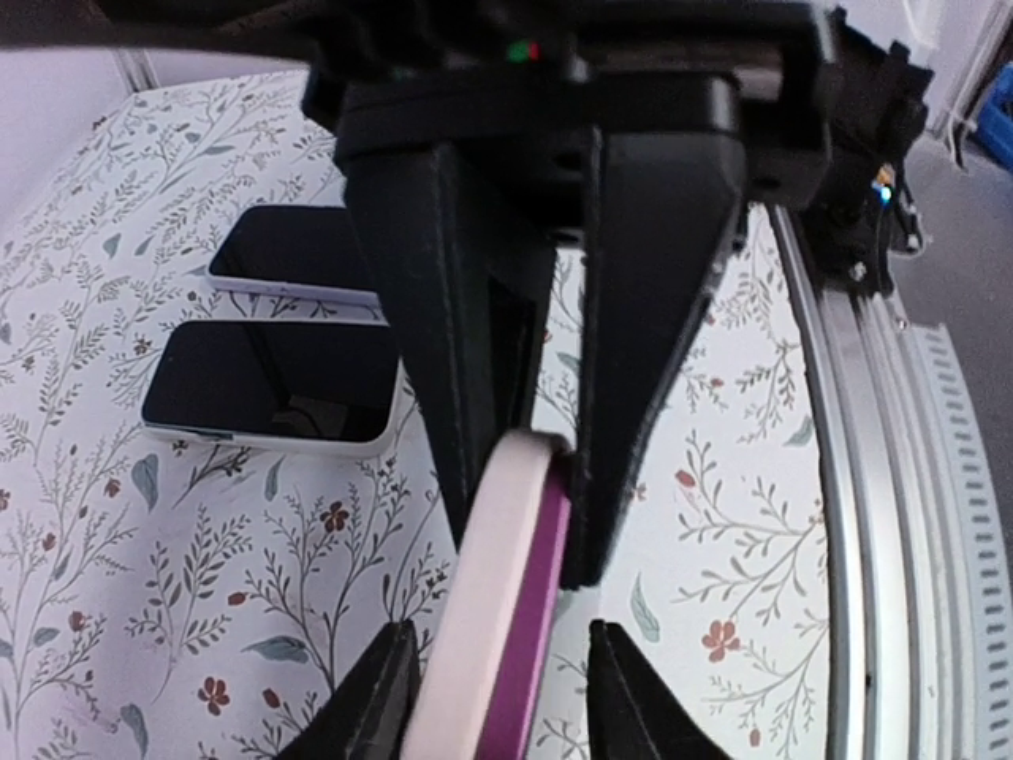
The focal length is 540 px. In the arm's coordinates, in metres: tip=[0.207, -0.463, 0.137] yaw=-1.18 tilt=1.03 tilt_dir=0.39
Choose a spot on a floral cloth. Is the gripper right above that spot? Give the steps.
Floral cloth: pixel (195, 589)
Spot straight below the gripper: (503, 645)
Offset right in the image ≈ -0.147 m
Offset up in the image ≈ 0.025 m
Image right, in the arm's axes = (cos(yaw), sin(yaw)) = (cos(-1.18), sin(-1.18)) = (0.381, -0.925)
Image up, in the arm's axes = (-sin(yaw), cos(yaw)) = (0.925, 0.381)
Move = offset right × image right + offset up × image up = -0.147 × (0.381, -0.925) + 0.025 × (0.925, 0.381) = (-0.033, 0.146) m
New position = tip + move = (0.207, -0.463) + (-0.033, 0.146) = (0.174, -0.317) m
Length of the move = √((-0.033)² + 0.146²) = 0.150 m
Lined up (within 0.02 m)? 0.150 ≥ 0.02, so no
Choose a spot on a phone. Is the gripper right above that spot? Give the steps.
Phone: pixel (290, 387)
Spot straight below the gripper: (503, 645)
Offset right in the image ≈ -0.110 m
Offset up in the image ≈ 0.132 m
Image right, in the arm's axes = (cos(yaw), sin(yaw)) = (cos(-1.18), sin(-1.18)) = (0.381, -0.925)
Image up, in the arm's axes = (-sin(yaw), cos(yaw)) = (0.925, 0.381)
Move = offset right × image right + offset up × image up = -0.110 × (0.381, -0.925) + 0.132 × (0.925, 0.381) = (0.080, 0.152) m
New position = tip + move = (0.207, -0.463) + (0.080, 0.152) = (0.287, -0.311) m
Length of the move = √(0.080² + 0.152²) = 0.172 m
Lined up (within 0.02 m)? 0.172 ≥ 0.02, so no
